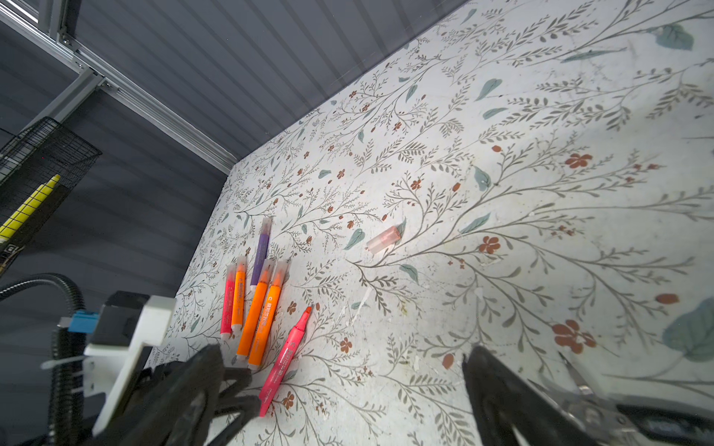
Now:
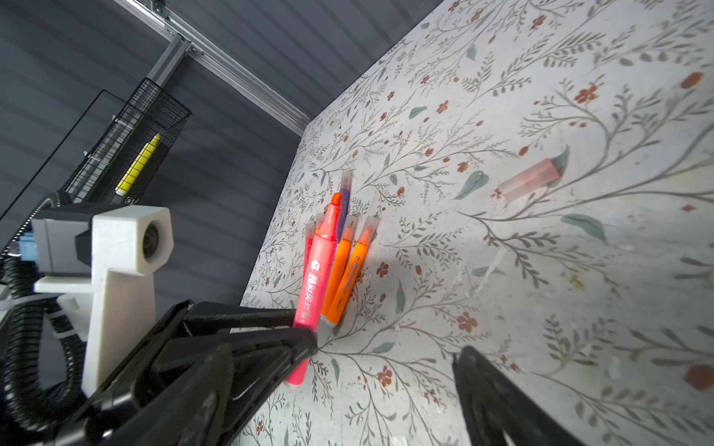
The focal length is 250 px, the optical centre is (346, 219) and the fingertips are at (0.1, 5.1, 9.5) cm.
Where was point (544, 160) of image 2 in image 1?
[393, 226]
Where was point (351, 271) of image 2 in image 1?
[267, 311]
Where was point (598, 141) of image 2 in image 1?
[419, 217]
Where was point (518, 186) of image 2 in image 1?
[378, 243]
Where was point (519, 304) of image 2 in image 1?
[375, 327]
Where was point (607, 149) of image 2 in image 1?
[422, 222]
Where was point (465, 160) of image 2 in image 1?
[352, 219]
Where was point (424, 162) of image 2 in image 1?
[326, 217]
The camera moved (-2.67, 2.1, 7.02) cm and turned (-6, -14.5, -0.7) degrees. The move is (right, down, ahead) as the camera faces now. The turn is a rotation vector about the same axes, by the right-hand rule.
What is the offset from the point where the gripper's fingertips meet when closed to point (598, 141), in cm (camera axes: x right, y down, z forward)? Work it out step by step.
Same point in image 1: (419, 217)
Lens distortion: small
Corrected for the turn = (419, 217) rotated by (6, 14.5, 0.7) degrees = (496, 190)
Parallax in x = 496 - 598 = -102 px
Pixels from centre = 496 - 346 = 150 px
Depth = (focal length × move right - pixels from centre × move ahead) / parallax = (250 × (-2.67) - 150 × 7.02) / (-102) = (-667.5 - 1053) / (-102) = -1720.5 / (-102) = 16.9 cm
Right of the camera ≈ 17.2 cm
Down from the camera ≈ -4.9 cm
Offset = (right, down, depth) - fingertips = (17.2, -4.9, 16.9) - (0.1, 5.1, 9.5) = (17.1, -10.0, 7.4) cm
Would the fingertips close on that exact spot? no
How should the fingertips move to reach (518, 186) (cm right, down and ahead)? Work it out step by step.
Same point in image 1: (378, 243)
Lens distortion: small
Corrected for the turn = (378, 243) rotated by (6, 14.5, 0.7) degrees = (446, 218)
Parallax in x = 446 - 518 = -72 px
Pixels from centre = 446 - 346 = 100 px
Depth = (focal length × move right - pixels from centre × move ahead) / parallax = (250 × (-2.67) - 100 × 7.02) / (-72) = (-667.5 - 702) / (-72) = -1369.5 / (-72) = 19.0 cm
Right of the camera ≈ 13.2 cm
Down from the camera ≈ -2.4 cm
Offset = (right, down, depth) - fingertips = (13.2, -2.4, 19.0) - (0.1, 5.1, 9.5) = (13.1, -7.5, 9.5) cm
Would the fingertips close on that exact spot? no
